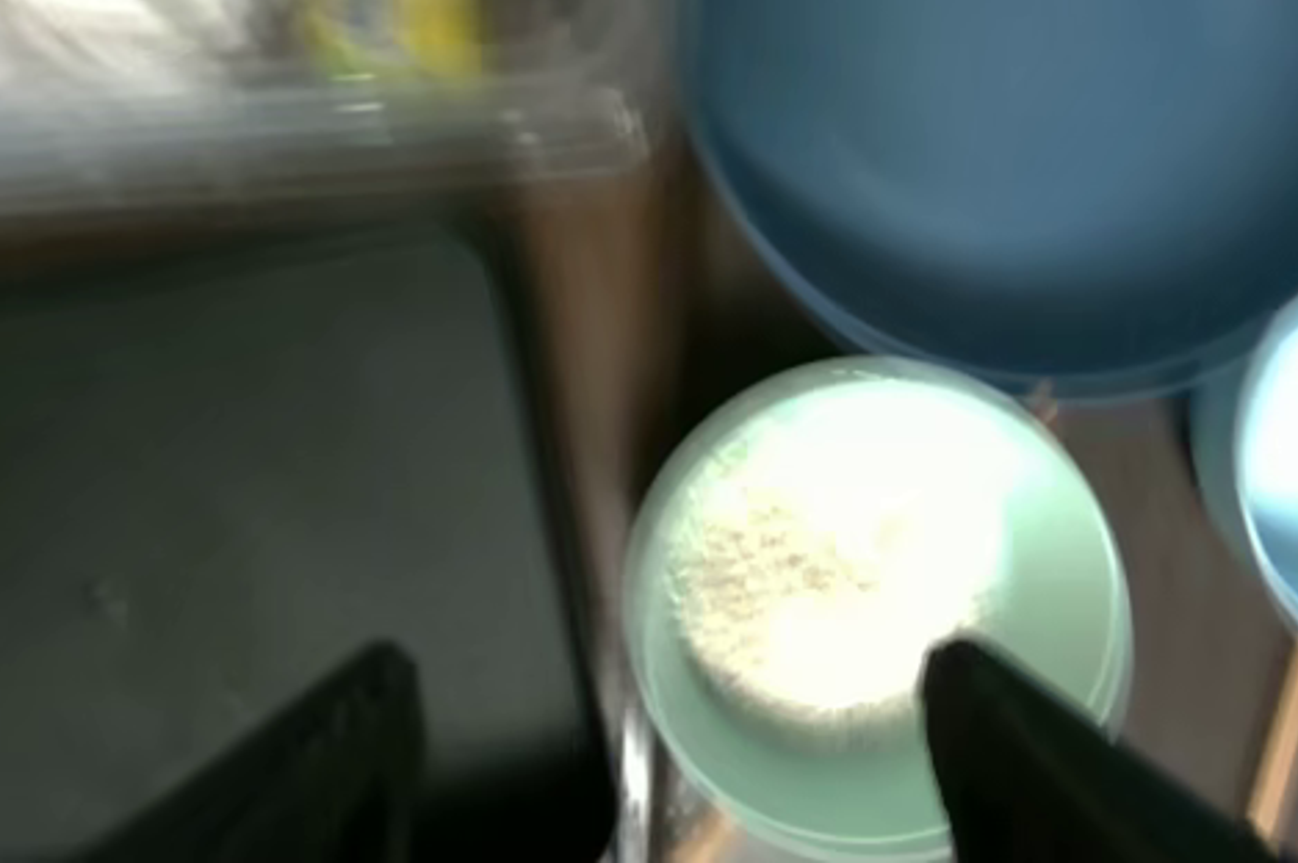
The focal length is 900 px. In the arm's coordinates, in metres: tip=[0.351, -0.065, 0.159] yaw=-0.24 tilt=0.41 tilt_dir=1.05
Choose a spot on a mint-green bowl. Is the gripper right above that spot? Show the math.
Mint-green bowl: at (834, 803)
Spot straight below the gripper: (592, 447)
Gap right in the image ≈ 0.063 m
Gap up in the image ≈ -0.093 m
Image right, in the arm's axes = (cos(yaw), sin(yaw)) = (cos(-0.24), sin(-0.24)) = (0.971, -0.238)
Image up, in the arm's axes = (-sin(yaw), cos(yaw)) = (0.238, 0.971)
Move = gap right × image right + gap up × image up = 0.063 × (0.971, -0.238) + (-0.093) × (0.238, 0.971) = (0.039, -0.105) m
Goal = tip + move = (0.351, -0.065) + (0.039, -0.105) = (0.390, -0.170) m
Length of the move = √(0.039² + (-0.105)²) = 0.112 m
Lined up (within 0.02 m)? 0.112 ≥ 0.02, so no
